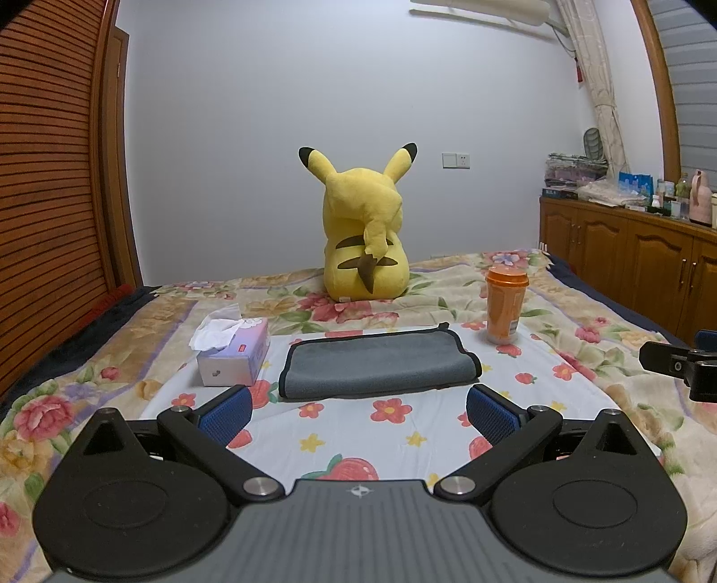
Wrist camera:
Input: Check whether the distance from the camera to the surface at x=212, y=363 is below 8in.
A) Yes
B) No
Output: B) No
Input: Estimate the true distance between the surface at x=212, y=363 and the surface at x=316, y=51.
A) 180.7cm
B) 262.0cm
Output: A) 180.7cm
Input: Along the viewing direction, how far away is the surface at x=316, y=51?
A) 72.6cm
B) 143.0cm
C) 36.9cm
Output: B) 143.0cm
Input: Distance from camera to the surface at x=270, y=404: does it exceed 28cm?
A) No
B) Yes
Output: B) Yes
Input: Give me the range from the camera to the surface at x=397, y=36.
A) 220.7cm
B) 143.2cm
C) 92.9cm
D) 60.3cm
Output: B) 143.2cm
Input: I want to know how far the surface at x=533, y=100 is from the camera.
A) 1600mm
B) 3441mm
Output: A) 1600mm
